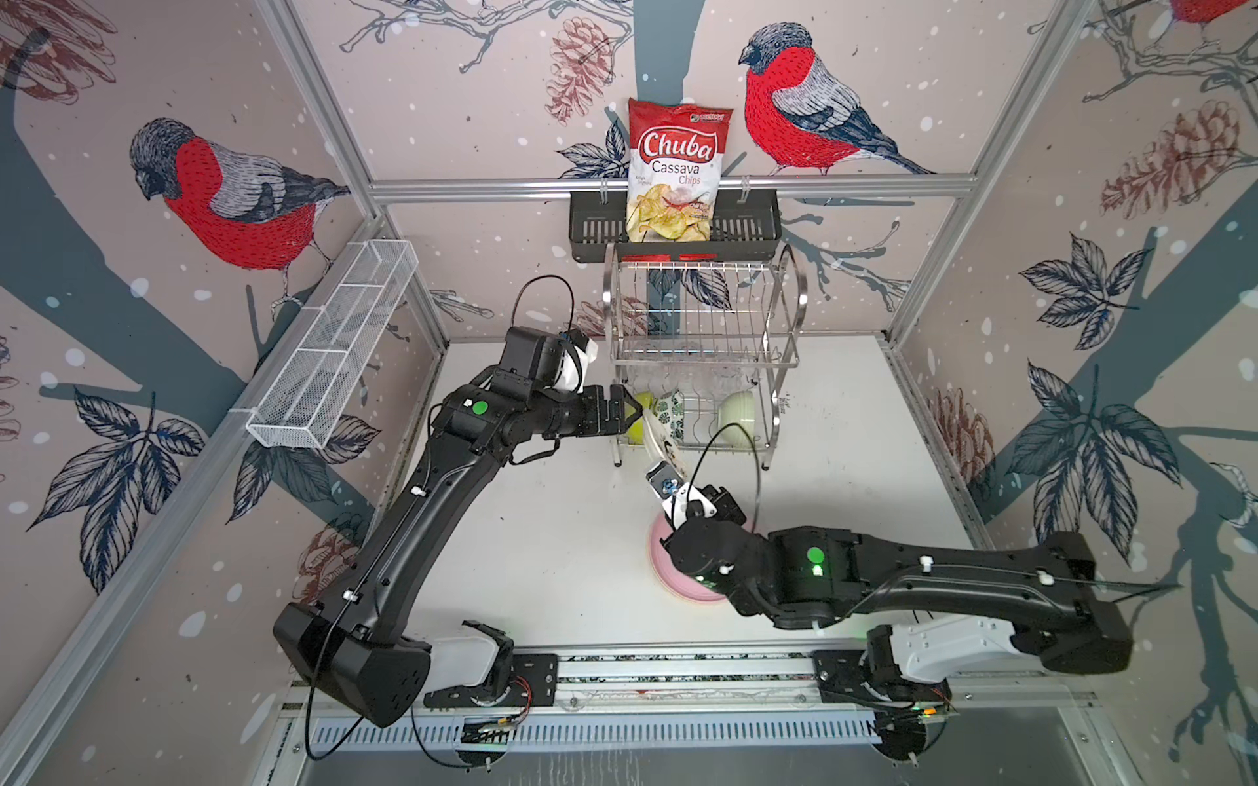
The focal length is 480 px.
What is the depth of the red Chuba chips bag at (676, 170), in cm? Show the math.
Physical size: about 17.2 cm
Edges: (629, 170), (723, 170)
Size in pixels = 723 - 629 = 94 px
Depth = focal length * physical size / size in pixels = 480 * 17.2 / 94 = 87.8 cm
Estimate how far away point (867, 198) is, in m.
1.00
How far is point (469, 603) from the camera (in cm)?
87.2
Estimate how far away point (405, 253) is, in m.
0.90
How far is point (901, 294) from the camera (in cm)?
118.5
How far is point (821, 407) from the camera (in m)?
1.09
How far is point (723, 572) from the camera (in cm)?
43.0
